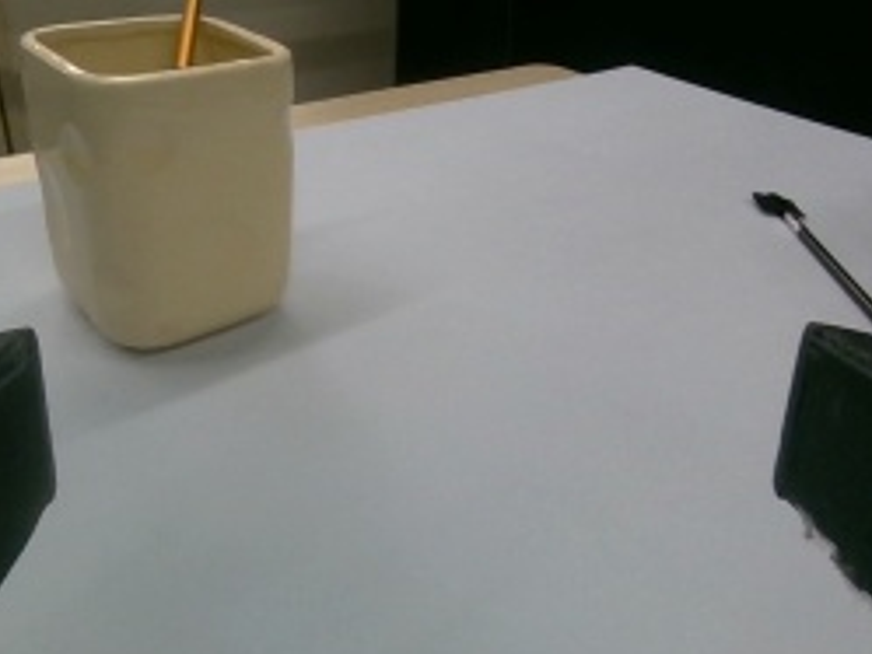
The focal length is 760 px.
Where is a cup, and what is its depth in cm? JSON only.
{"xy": [162, 145], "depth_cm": 25.3}
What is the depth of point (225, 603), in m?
0.21
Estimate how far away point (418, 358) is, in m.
0.31
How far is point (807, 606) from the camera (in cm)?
21.4
